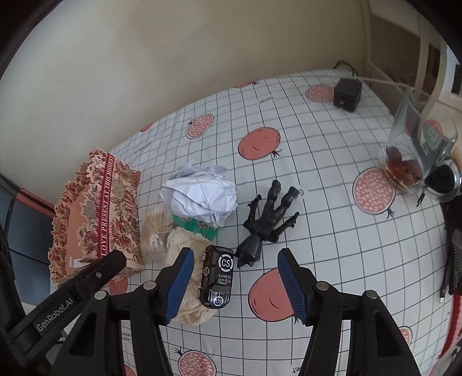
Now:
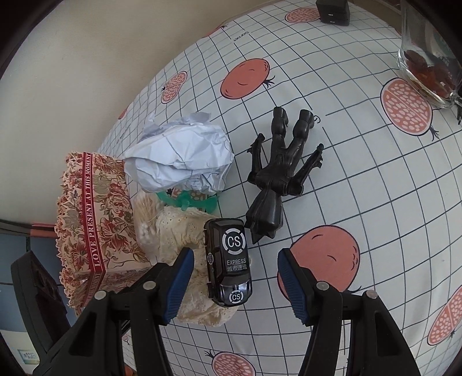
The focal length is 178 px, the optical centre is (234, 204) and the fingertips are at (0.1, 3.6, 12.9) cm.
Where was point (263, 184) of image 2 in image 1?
[253, 230]
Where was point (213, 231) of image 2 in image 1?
[213, 253]
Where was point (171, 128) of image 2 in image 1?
[201, 175]
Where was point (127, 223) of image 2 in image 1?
[133, 229]
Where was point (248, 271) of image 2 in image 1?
[230, 285]
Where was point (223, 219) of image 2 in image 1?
[220, 247]
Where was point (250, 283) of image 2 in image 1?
[229, 294]
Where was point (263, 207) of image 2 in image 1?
[250, 244]
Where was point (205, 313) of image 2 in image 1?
[190, 311]
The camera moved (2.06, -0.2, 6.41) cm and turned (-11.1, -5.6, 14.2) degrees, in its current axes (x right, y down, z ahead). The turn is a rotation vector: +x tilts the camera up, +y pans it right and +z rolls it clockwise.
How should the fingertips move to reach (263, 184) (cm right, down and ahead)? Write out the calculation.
Match in image 1: (253, 230)
Lens distortion: small
Without the rotation = (253, 230) rotated by (11.1, 5.6, -14.2) degrees = (272, 188)
Parallax in x = 272 − 263 = 9 px, too small to triangulate
Depth by eye ≈ 12.5 cm
Right of the camera = (x − centre x) × depth / focal length = (263 − 234) × 12.5 / 178 = 2.0 cm
Down from the camera = (y − centre y) × depth / focal length = (184 − 204) × 12.5 / 178 = -1.4 cm
Offset = (right, down, depth) − fingertips = (2.0, -1.4, 12.5) − (0.1, 3.6, 12.9) = (1.9, -5.0, -0.4) cm
Would closing now pinch that exact spot? no
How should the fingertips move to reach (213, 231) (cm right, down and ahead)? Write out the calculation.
Match in image 1: (213, 253)
Lens distortion: small
Without the rotation = (213, 253) rotated by (11.1, 5.6, -14.2) degrees = (239, 219)
Parallax in x = 239 − 213 = 26 px
Pixels from centre = 239 − 234 = 5 px
Depth = (focal length × move right − pixels from centre × move ahead) / parallax = (178 × 2.06 − 5 × 6.41) / 26 = (366.68 − 32.05) / 26 = 334.63 / 26 = 12.9 cm
Right of the camera = (x − centre x) × depth / focal length = (213 − 234) × 12.9 / 178 = -1.5 cm
Down from the camera = (y − centre y) × depth / focal length = (231 − 204) × 12.9 / 178 = 2.0 cm
Offset = (right, down, depth) − fingertips = (-1.5, 2.0, 12.9) − (0.1, 3.6, 12.9) = (-1.6, -1.6, 0.0) cm
Would closing now pinch that exact spot? maybe
